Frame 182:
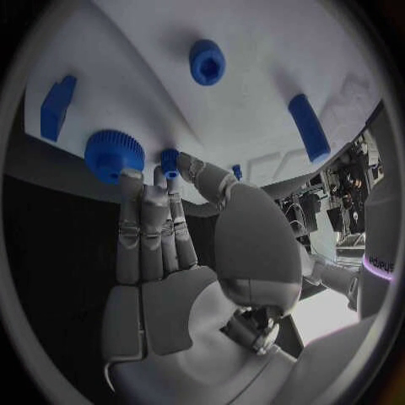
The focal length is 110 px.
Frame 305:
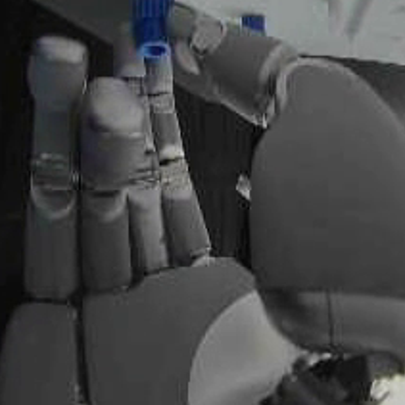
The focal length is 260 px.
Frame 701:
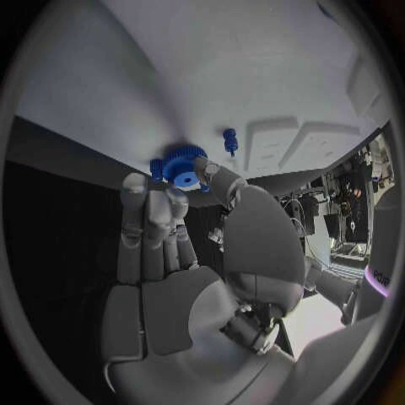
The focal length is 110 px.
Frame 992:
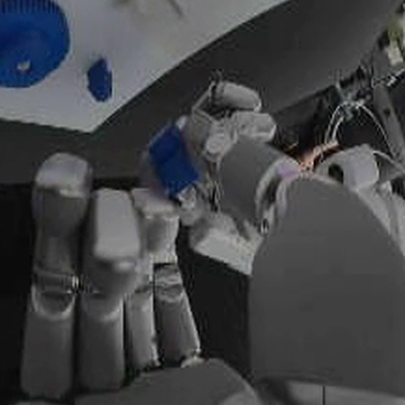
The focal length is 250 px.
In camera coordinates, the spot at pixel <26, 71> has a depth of 126 mm.
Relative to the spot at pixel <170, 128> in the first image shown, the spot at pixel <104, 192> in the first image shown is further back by 96 mm.
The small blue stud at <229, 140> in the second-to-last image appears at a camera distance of 104 mm.
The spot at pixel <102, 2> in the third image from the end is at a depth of 205 mm.
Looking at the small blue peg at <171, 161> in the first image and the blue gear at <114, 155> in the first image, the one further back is the small blue peg.
